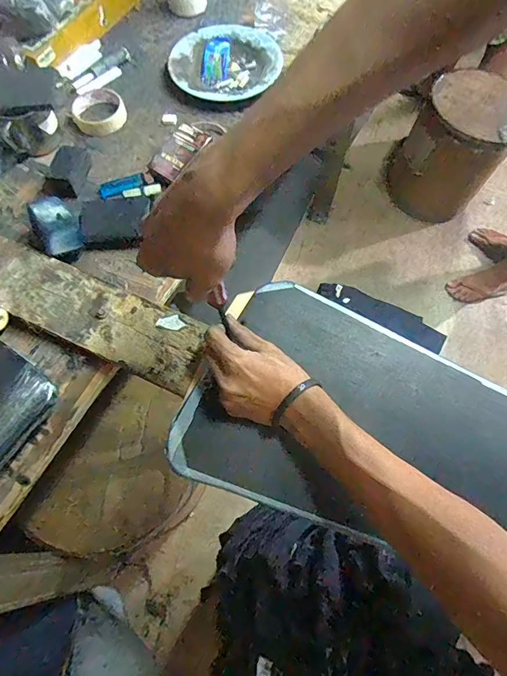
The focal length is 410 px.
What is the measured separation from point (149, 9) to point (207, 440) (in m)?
0.854

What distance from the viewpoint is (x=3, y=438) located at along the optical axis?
1.431ft

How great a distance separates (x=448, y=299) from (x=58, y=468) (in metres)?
1.390

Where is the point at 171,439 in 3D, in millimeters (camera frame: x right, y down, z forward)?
(-88, 110, 440)

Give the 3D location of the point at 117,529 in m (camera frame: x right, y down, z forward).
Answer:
(-0.287, 0.404, 0.863)

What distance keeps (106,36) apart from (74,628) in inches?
50.86

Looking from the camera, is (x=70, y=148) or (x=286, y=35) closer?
(x=70, y=148)

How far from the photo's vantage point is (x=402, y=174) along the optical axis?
5.164ft

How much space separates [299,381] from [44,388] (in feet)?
0.928

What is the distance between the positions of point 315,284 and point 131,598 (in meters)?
1.191

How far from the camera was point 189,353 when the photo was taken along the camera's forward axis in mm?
490

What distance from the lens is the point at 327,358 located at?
0.482 metres

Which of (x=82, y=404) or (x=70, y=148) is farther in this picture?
(x=70, y=148)

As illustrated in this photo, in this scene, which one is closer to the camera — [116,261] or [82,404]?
[82,404]

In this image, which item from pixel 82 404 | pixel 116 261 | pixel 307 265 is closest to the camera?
pixel 82 404

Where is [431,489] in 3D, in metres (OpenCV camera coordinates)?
(0.145, 0.123, 0.331)

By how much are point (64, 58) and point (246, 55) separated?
1.074 feet

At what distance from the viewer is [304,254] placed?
5.135 ft

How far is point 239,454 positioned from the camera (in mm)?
438

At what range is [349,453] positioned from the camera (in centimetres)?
35.5

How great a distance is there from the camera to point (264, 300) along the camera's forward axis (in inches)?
19.88

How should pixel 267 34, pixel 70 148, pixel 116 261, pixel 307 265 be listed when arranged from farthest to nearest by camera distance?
1. pixel 307 265
2. pixel 267 34
3. pixel 70 148
4. pixel 116 261

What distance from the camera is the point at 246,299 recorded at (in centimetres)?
50.4
